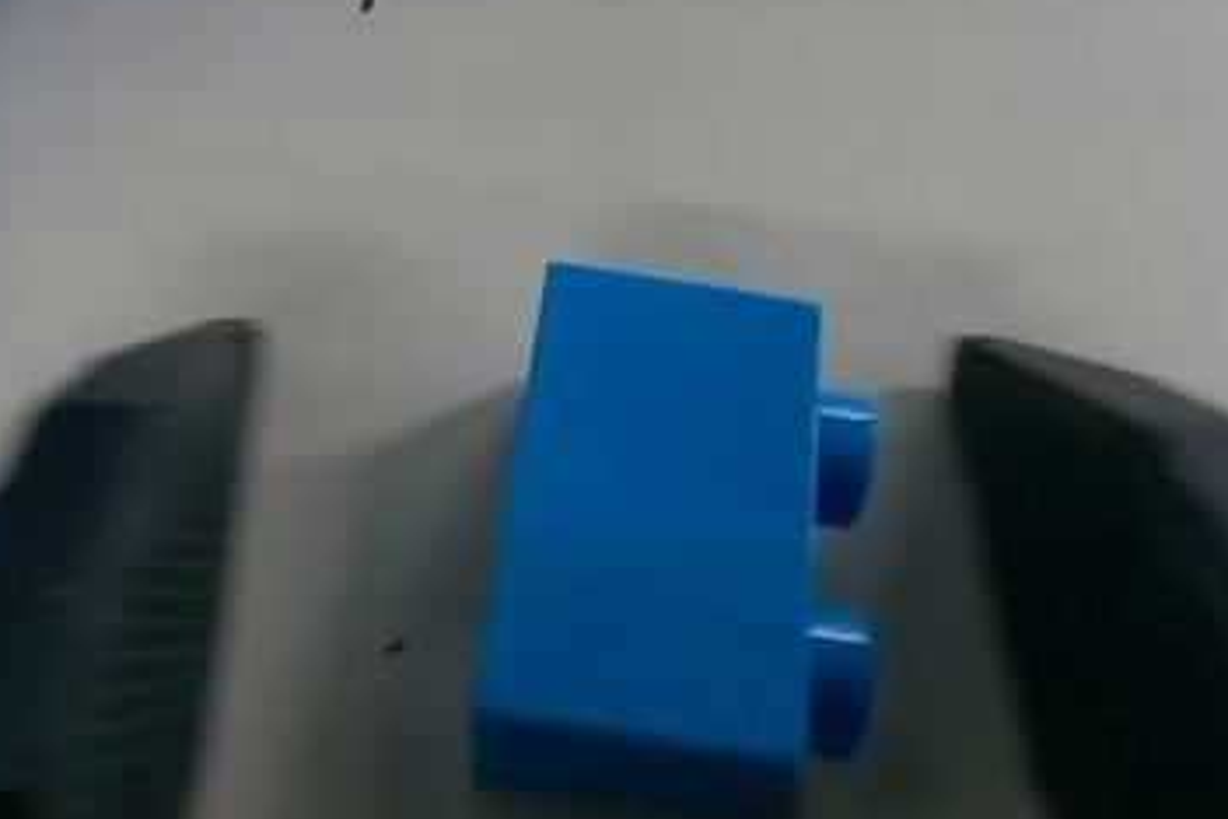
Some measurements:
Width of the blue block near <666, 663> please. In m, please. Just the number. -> 0.02
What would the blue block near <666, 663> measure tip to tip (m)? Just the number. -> 0.04
